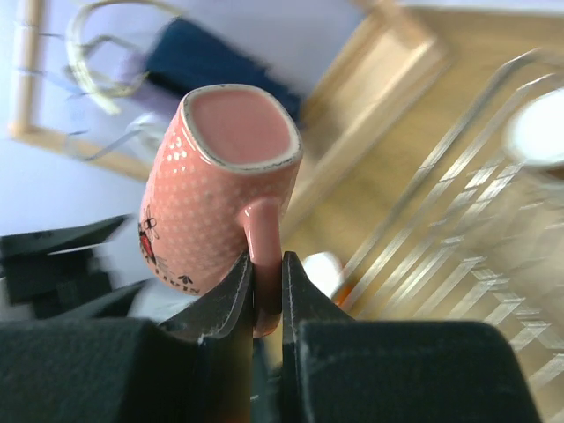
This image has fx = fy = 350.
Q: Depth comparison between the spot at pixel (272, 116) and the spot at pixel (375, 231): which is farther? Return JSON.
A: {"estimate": "spot at pixel (375, 231)"}
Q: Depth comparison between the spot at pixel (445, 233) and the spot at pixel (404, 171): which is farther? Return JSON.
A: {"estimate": "spot at pixel (404, 171)"}
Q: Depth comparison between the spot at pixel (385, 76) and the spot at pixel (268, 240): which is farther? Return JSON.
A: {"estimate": "spot at pixel (385, 76)"}
